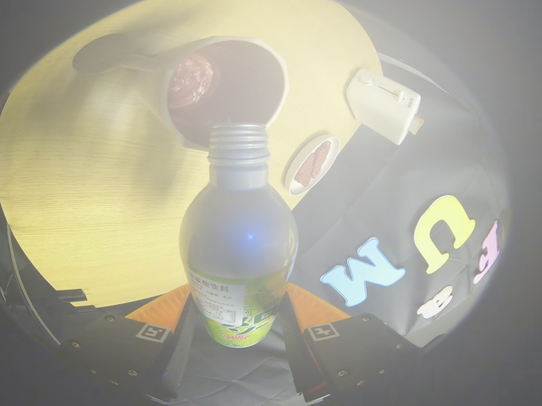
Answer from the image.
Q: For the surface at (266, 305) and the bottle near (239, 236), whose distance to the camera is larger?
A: Farther: the surface at (266, 305)
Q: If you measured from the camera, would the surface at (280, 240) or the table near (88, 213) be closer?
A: It's the surface at (280, 240).
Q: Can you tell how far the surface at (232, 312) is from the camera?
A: Roughly 8.8 centimetres.
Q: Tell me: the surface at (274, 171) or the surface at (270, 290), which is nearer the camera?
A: the surface at (270, 290)
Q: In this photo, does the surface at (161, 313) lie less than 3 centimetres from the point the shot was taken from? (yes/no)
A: no
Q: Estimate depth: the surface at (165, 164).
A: Somewhere near 21.7 centimetres.
